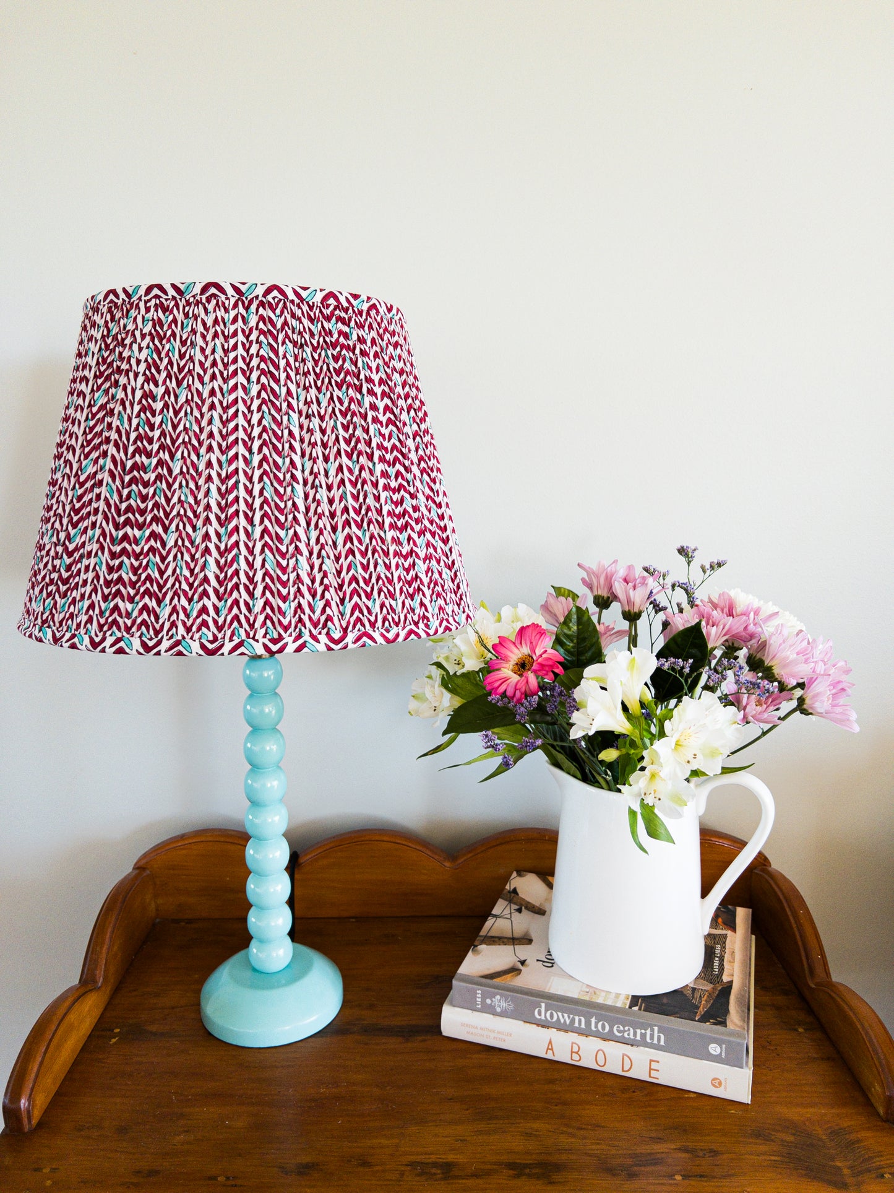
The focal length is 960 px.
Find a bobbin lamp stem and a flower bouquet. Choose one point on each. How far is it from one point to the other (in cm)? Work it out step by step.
Bobbin lamp stem: pixel (270, 962), depth: about 88.8 cm
Flower bouquet: pixel (631, 683), depth: about 73.6 cm
Offset in the image plane: about 40.8 cm
Depth offset = 88.8 - 73.6 = 15.2 cm
Distance = sqrt(offset in the image plane^2 + depth offset^2) = sqrt(40.8^2 + 15.2^2) = 43.5 cm
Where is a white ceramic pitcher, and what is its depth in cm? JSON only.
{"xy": [635, 890], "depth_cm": 80.8}
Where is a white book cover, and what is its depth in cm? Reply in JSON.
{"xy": [601, 1052], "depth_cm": 80.6}
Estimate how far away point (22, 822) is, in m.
1.09
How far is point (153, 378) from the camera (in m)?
0.71
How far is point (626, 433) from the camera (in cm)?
101.2
